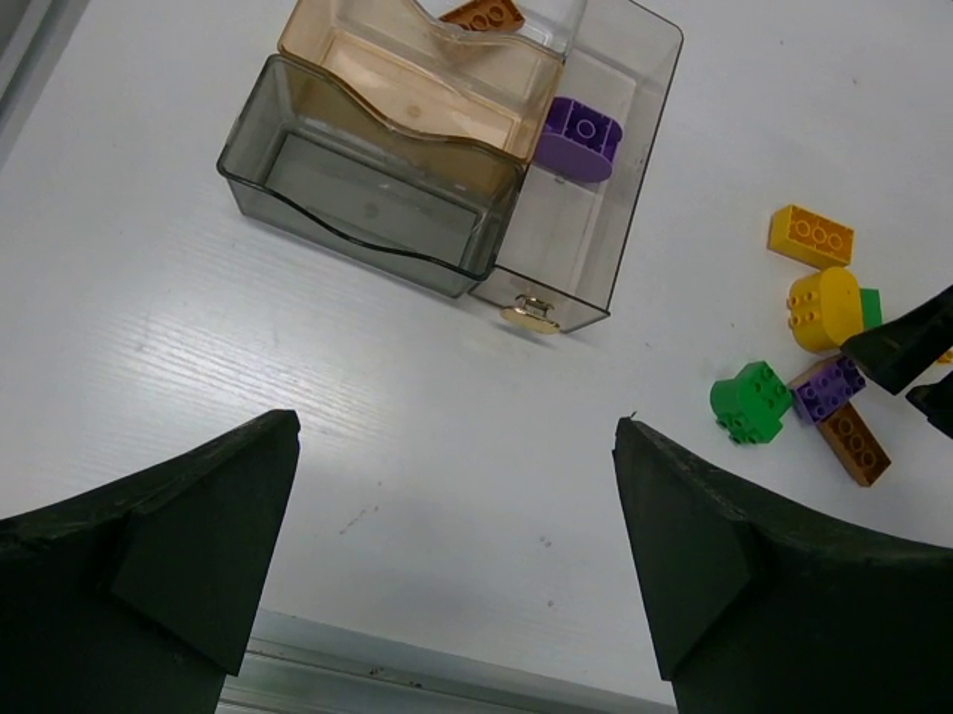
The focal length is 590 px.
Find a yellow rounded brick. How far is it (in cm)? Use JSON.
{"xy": [825, 308], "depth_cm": 44.3}
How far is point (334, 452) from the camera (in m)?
0.37
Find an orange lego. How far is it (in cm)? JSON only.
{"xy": [861, 454], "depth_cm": 45.6}
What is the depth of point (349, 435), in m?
0.37
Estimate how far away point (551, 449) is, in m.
0.40
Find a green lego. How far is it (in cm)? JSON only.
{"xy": [749, 402], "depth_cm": 41.4}
